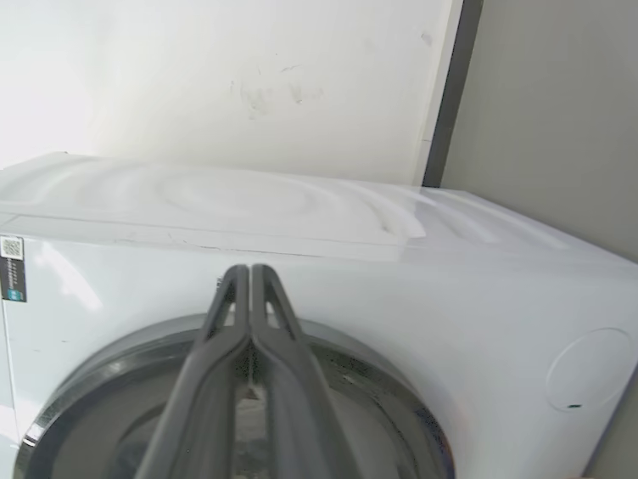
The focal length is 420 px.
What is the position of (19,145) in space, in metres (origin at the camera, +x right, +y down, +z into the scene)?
(-0.643, -0.206, 0.812)

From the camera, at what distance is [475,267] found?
0.452 metres

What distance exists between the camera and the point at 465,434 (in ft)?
1.689

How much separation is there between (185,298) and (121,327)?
2.80 inches

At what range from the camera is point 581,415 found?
546 millimetres

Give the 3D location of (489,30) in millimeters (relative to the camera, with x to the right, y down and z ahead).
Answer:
(338, -419, 918)

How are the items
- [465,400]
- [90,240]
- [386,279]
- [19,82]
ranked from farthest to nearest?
[19,82] > [465,400] > [386,279] > [90,240]

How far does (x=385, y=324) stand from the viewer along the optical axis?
44.2 centimetres

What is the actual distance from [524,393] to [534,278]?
0.475 feet

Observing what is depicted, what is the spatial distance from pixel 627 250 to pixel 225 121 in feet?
2.382

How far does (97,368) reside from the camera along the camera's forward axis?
1.133 ft

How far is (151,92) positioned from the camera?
855mm

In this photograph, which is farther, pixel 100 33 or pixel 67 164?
pixel 100 33

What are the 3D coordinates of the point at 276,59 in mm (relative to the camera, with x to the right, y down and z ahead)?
(-93, -379, 892)

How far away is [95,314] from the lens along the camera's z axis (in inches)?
14.62

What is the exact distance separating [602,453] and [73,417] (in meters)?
0.650

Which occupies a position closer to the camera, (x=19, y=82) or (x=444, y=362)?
(x=444, y=362)

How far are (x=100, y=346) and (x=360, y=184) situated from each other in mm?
588

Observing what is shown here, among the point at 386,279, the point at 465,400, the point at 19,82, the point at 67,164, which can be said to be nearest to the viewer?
the point at 386,279

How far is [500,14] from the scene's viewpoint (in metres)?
0.888

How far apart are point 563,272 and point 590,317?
0.206 feet

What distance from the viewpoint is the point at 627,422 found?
56.6cm

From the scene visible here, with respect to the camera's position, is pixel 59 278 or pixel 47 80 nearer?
pixel 59 278
